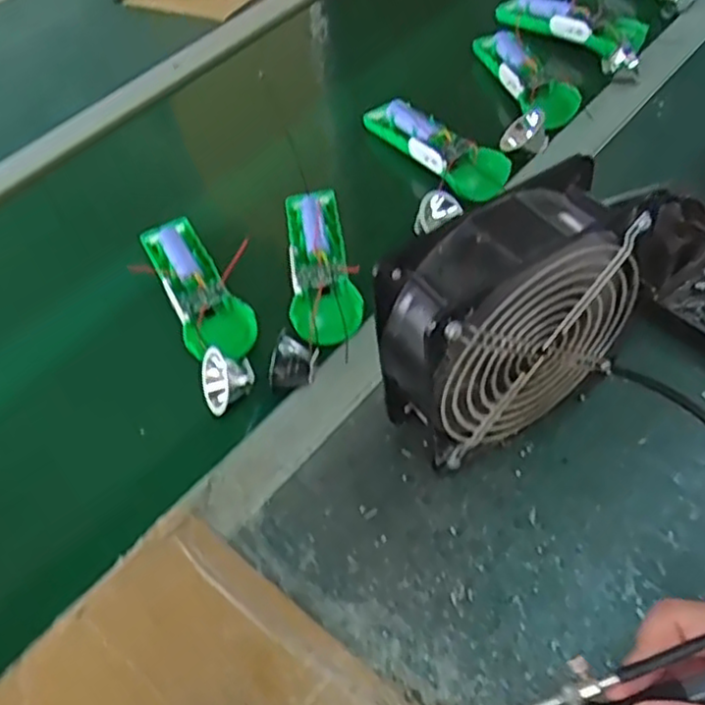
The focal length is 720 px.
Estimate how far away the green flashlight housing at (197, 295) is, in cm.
57.0
